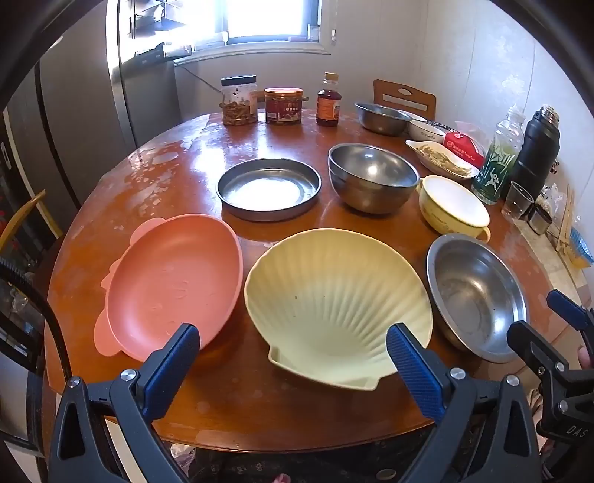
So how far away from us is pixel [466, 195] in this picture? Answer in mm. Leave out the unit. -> 269
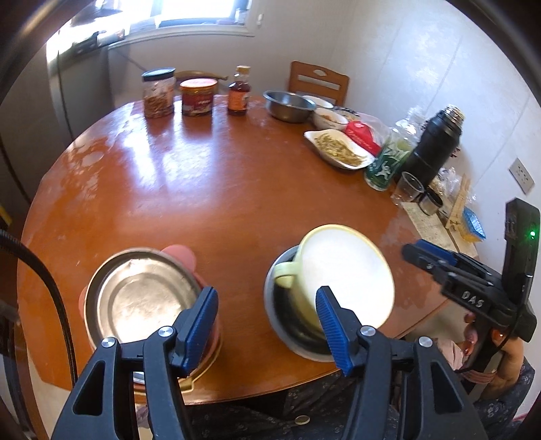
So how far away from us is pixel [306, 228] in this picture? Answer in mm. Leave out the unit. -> 332
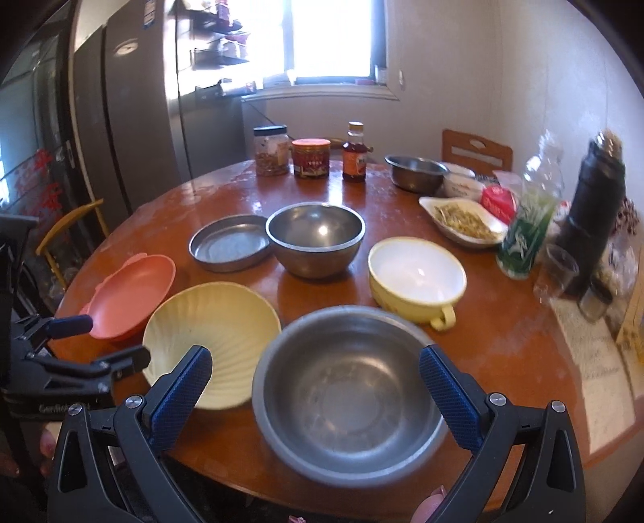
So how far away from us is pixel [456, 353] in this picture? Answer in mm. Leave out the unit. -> 218
